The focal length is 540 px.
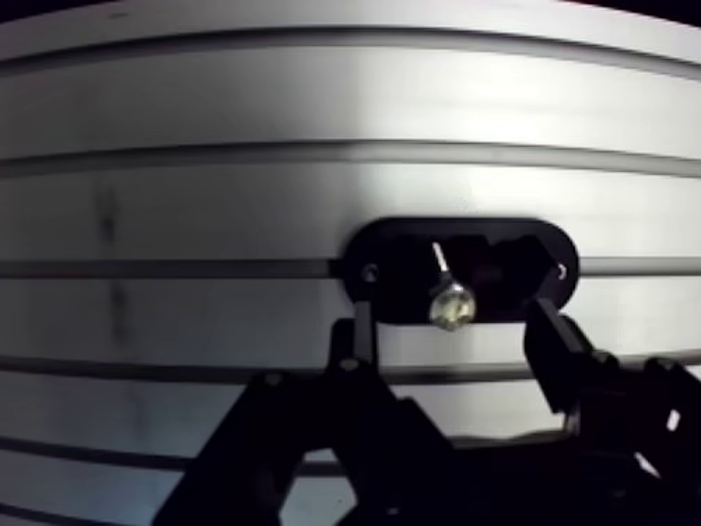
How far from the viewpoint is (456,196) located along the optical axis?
8.89 inches

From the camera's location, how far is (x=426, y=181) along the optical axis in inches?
8.83

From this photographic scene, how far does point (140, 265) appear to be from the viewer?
0.764 feet

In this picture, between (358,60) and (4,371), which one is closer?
(358,60)

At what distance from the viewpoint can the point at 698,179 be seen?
226mm

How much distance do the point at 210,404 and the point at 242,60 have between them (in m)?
0.156

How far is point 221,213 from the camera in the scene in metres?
0.225

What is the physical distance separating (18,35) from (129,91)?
0.073m

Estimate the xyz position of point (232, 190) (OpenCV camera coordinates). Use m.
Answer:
(-0.050, -0.031, 0.224)

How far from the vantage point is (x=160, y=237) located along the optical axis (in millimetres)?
226

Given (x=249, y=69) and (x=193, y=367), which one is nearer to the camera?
(x=249, y=69)

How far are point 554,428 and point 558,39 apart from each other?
188mm

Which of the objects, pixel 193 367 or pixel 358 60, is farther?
pixel 193 367

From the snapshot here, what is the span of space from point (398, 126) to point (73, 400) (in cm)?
20.6

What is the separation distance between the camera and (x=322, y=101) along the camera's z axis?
218mm

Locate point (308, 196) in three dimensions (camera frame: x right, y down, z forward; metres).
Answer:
(-0.018, -0.028, 0.225)

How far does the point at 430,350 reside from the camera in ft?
0.779

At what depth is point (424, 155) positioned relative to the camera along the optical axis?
8.94 inches

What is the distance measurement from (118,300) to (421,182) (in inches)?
5.77

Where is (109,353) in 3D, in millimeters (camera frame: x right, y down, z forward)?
(-115, 43, 236)

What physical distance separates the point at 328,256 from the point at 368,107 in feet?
0.215
